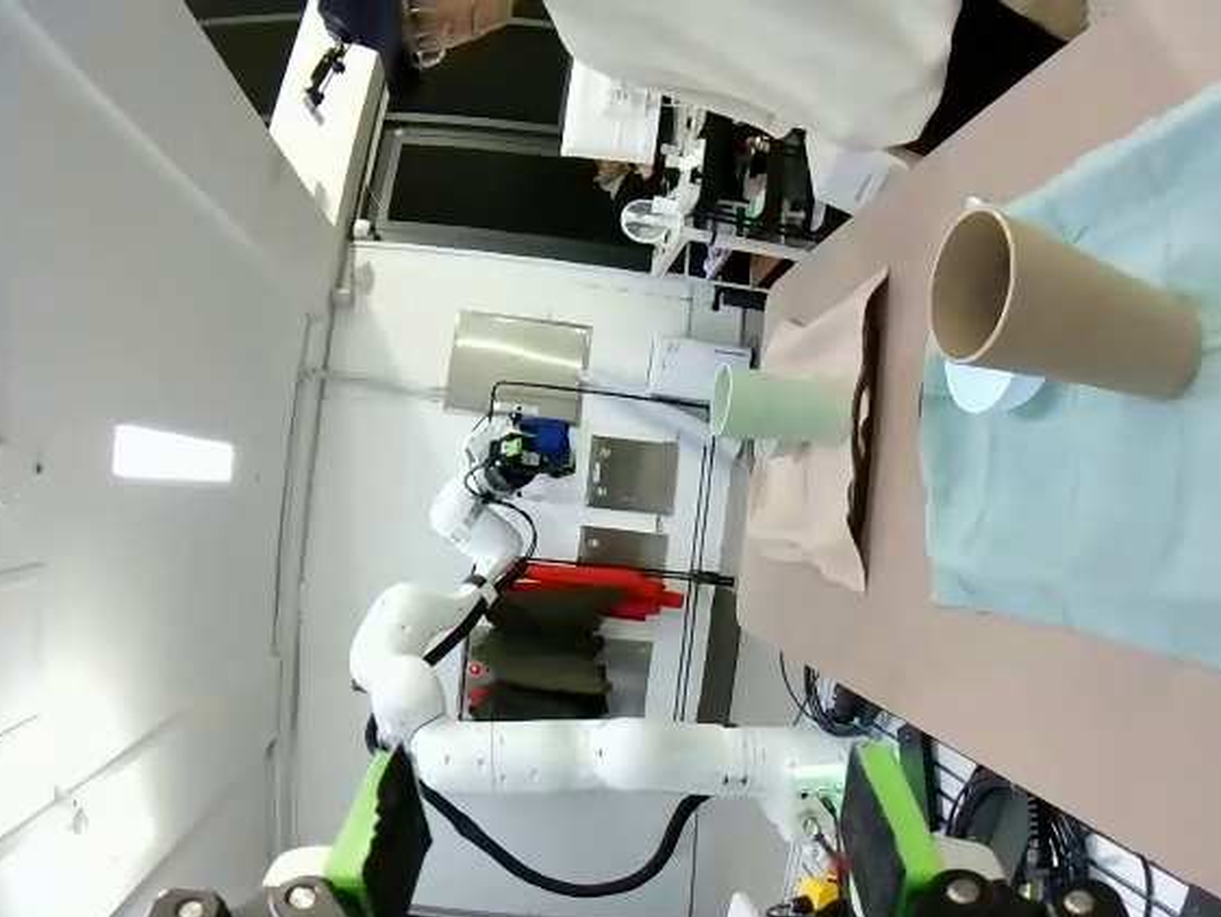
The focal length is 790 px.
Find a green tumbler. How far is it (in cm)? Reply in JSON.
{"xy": [768, 407], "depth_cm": 89.2}
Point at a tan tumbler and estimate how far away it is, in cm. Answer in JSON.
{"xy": [1024, 303], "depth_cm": 34.1}
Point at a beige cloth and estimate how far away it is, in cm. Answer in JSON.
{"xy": [796, 516], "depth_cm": 105.7}
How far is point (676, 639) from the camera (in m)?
4.611
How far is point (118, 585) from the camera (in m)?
2.349
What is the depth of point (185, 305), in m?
2.623
